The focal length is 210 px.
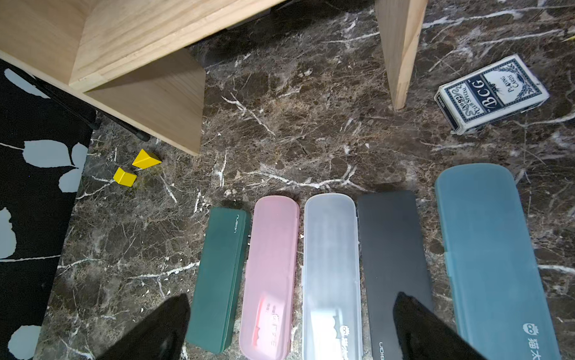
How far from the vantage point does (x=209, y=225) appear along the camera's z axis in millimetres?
366

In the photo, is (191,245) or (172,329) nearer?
(172,329)

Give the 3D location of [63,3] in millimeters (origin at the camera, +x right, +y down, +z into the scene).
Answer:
(-274, -201, 265)

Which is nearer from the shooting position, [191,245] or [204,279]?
[204,279]

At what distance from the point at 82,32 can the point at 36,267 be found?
1.884 feet

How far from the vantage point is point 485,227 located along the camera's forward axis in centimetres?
23.8

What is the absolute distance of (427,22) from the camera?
0.340 m

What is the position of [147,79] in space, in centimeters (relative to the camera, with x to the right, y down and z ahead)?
(-23.3, -15.6, 35.7)

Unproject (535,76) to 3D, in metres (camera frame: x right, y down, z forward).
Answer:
(0.315, -0.123, 0.271)

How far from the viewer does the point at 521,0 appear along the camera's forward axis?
0.299m

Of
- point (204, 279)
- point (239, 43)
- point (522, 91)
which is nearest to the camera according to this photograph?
point (522, 91)

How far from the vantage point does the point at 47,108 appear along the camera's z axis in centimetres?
57.3

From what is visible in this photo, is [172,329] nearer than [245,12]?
Yes

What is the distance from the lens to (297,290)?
1.028ft

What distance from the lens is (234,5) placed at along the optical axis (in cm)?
18.4

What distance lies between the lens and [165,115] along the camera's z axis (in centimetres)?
38.3

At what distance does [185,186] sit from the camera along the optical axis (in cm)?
44.0

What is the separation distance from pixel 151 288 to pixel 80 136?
1.703 feet

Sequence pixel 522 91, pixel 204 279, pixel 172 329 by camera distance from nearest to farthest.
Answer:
pixel 172 329 → pixel 522 91 → pixel 204 279

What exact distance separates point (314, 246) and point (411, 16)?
0.259 m

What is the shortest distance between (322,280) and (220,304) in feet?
0.529

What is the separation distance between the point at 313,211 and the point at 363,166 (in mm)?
98

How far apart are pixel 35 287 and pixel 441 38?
3.225 ft
